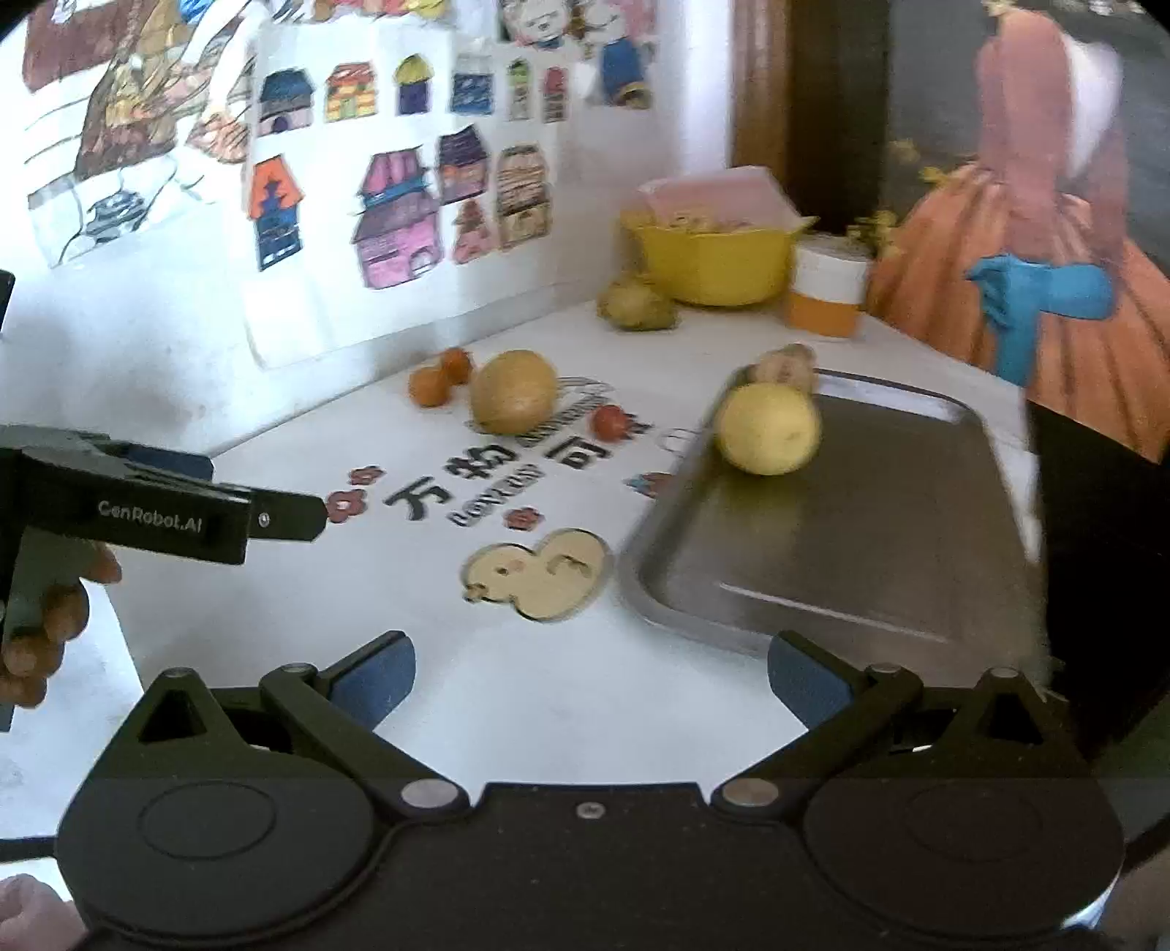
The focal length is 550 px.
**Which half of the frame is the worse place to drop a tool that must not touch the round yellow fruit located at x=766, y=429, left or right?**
Right.

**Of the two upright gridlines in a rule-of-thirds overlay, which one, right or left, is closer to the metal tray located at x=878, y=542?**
Right.

